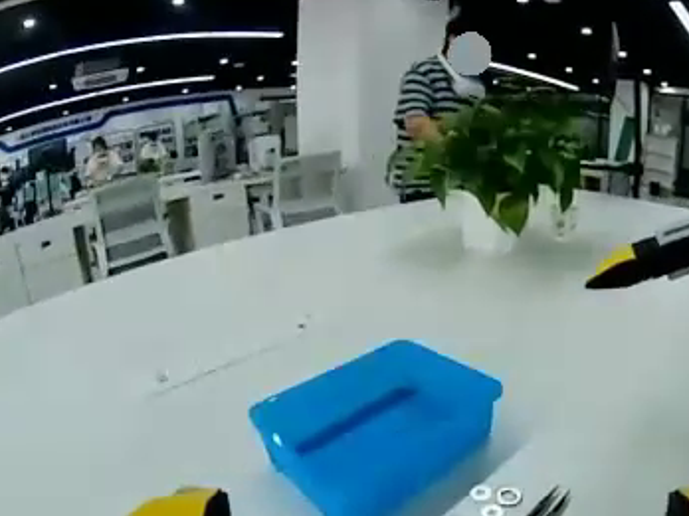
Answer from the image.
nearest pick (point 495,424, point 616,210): point 495,424
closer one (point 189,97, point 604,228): point 604,228
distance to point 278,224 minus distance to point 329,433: 228.6 centimetres
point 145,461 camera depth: 31.7 centimetres
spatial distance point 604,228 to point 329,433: 100.9 centimetres
